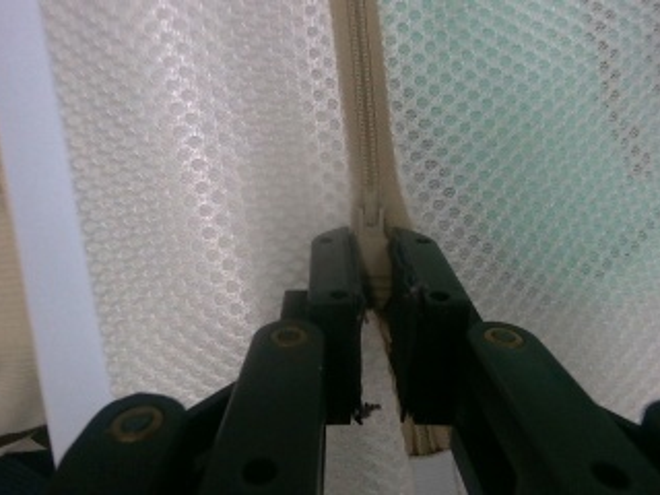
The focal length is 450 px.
(1) Can you tell how far the spot at (535, 122) is from the camera?
Solution: Roughly 0.134 meters
(2) what's the real distance the spot at (535, 122) to the spot at (335, 217)
Solution: Roughly 0.068 meters
(3) The spot at (397, 440) is how far from the camera?
Solution: Roughly 0.109 meters
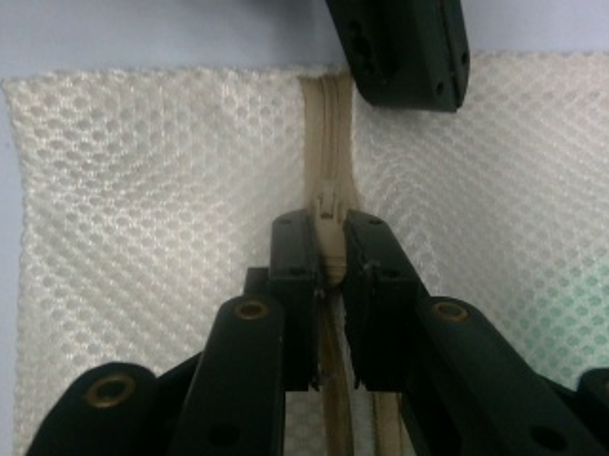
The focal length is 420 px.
(4) Can you tell how far the zipper slider at pixel (330, 202) is from the camera?
Solution: Roughly 0.100 meters
(5) what's the real distance the zipper slider at pixel (330, 202) to the spot at (208, 59)
Solution: Roughly 0.060 meters
(6) The spot at (383, 422) is how far from the camera?
Solution: Roughly 0.091 meters
